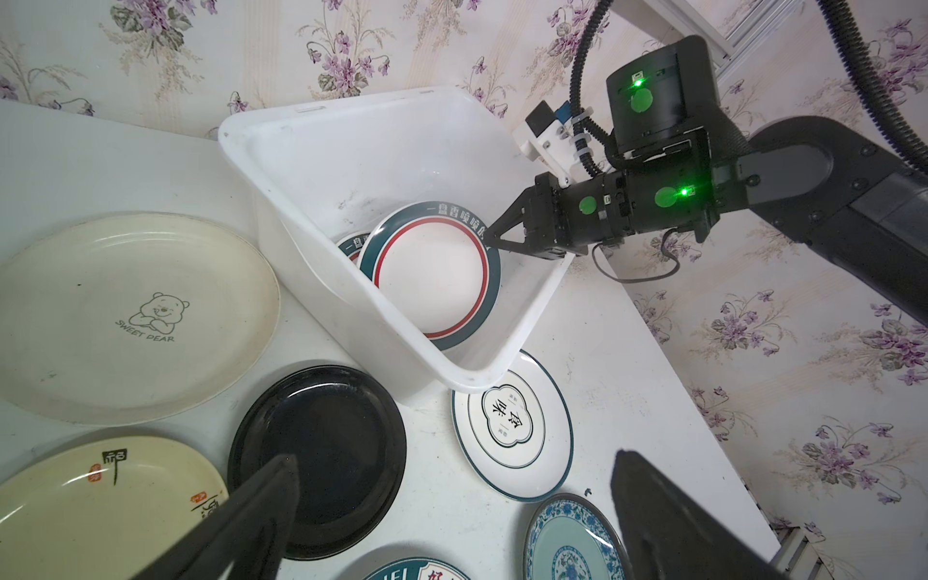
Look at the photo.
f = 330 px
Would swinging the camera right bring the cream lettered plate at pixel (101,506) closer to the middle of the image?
no
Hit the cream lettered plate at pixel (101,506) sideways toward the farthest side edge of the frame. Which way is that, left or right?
right
